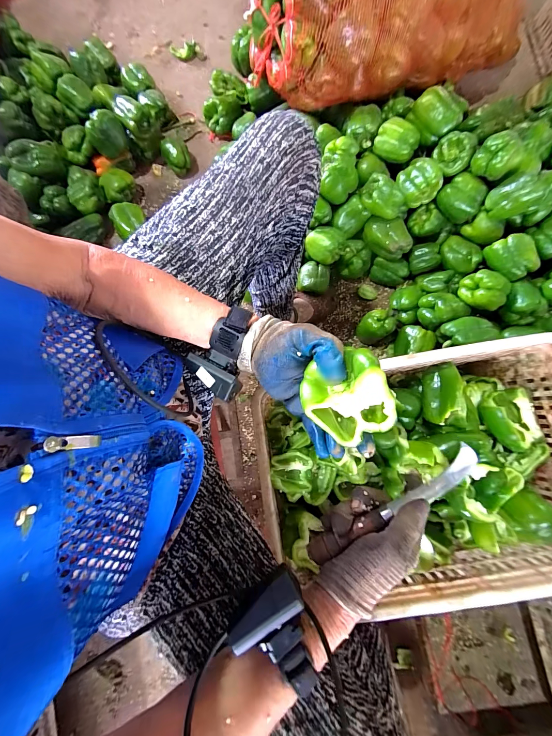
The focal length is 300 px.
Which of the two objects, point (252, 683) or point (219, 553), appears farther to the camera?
point (219, 553)

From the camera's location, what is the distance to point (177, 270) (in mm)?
359

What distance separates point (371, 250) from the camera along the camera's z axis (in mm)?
745

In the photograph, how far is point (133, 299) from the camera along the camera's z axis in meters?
0.297

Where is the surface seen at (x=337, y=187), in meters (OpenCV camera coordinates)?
(0.133, -0.405, 0.655)

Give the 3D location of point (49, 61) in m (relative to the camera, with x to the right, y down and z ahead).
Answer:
(-0.599, -0.810, 0.709)

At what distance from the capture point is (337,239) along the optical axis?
69.5 centimetres

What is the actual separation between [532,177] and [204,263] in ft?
2.253

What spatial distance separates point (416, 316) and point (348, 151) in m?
0.412

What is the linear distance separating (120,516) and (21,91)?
114.8cm

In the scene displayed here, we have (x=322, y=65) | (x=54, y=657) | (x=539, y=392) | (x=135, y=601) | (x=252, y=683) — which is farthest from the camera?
(x=322, y=65)

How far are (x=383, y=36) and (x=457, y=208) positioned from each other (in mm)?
389

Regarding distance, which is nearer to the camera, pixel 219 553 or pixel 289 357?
pixel 289 357

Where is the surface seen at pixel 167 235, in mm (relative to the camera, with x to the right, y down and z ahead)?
(-136, -165, 353)

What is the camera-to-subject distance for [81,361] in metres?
0.215

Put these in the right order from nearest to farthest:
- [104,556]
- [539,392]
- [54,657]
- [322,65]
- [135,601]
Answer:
[54,657] → [104,556] → [135,601] → [539,392] → [322,65]

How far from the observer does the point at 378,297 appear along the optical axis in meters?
0.803

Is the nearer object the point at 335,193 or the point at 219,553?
the point at 219,553

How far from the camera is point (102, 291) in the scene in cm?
29.5

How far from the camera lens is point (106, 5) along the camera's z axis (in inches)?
34.95

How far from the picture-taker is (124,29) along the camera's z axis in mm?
874

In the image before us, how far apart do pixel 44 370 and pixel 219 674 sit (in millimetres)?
293

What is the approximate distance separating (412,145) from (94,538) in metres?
0.869
